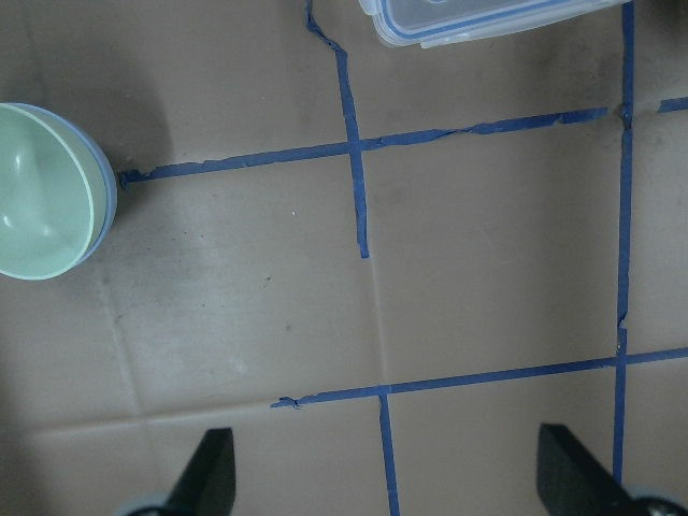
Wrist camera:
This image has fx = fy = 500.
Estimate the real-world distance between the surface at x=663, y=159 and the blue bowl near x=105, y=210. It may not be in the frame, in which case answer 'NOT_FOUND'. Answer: 46.9cm.
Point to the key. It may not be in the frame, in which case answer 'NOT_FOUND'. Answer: NOT_FOUND
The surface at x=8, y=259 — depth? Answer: 41.8cm.
